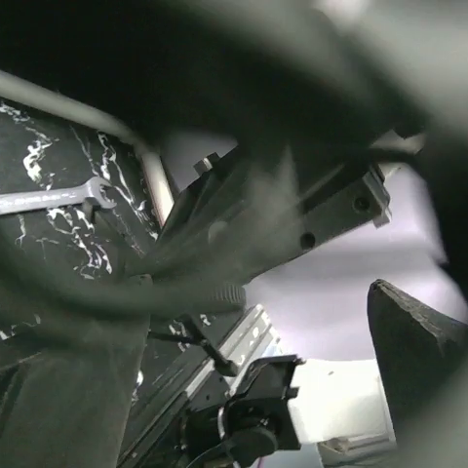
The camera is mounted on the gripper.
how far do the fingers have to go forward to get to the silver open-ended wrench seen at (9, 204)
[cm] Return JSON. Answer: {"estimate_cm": 19.2}
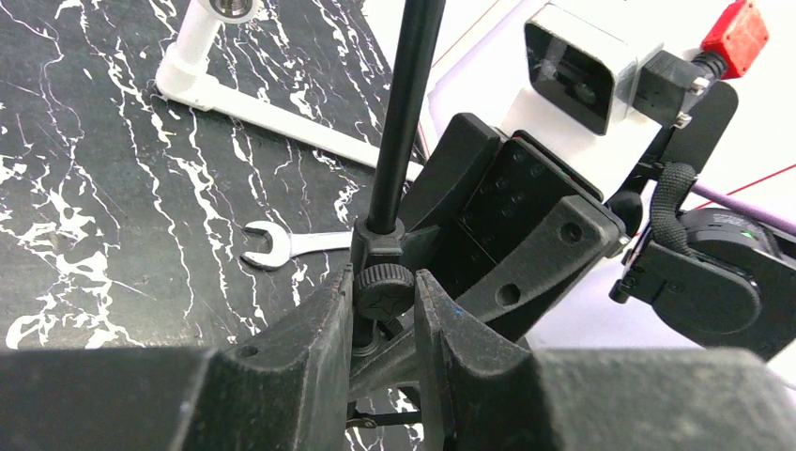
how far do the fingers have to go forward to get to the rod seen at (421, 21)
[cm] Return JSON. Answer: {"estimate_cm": 2.3}
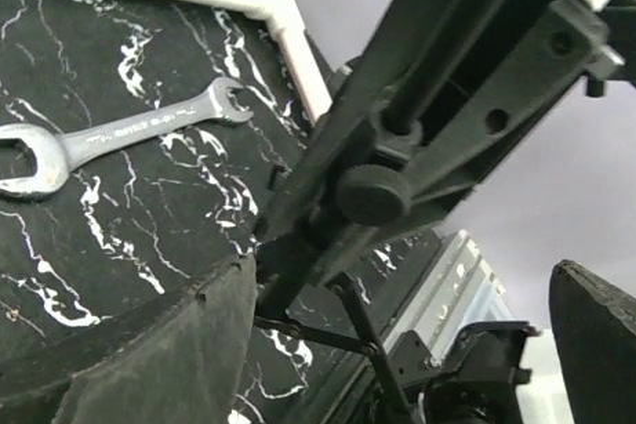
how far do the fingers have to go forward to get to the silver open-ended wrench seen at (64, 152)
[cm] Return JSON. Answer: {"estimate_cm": 17.3}
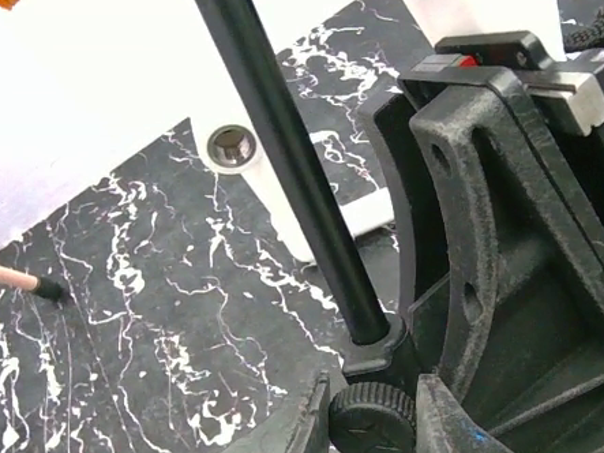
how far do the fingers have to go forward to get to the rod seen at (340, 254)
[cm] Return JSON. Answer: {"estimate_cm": 1.6}
